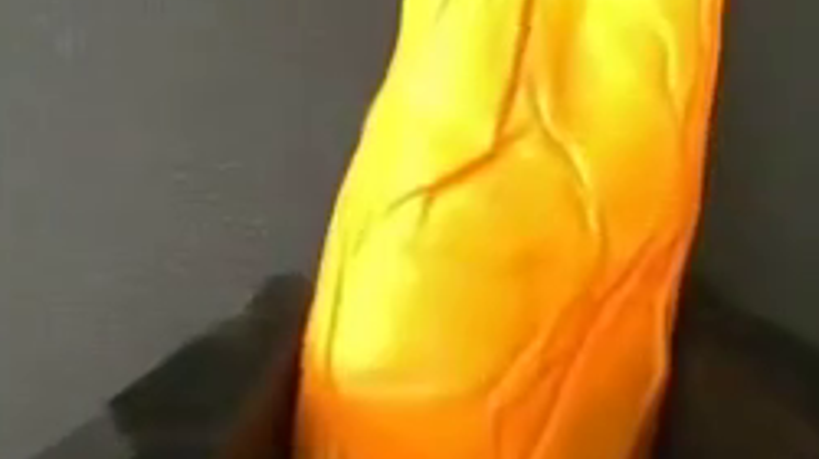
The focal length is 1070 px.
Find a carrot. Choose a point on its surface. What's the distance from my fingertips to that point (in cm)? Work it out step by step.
Where the fingertips would meet: pixel (484, 340), depth ≈ 11.0 cm
Carrot: pixel (512, 227), depth ≈ 8.4 cm
Ahead = object depth - fingertip depth = 8.4 - 11.0 = -2.6 cm
Right of the fingertips ≈ 0.0 cm
Down from the fingertips ≈ -1.3 cm
Distance = √(ahead² + right² + down²) = √((-2.6)² + 0.0² + (-1.3)²) = 2.9 cm
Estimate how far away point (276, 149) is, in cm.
11.5
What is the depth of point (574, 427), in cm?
8.4
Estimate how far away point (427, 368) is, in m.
0.08
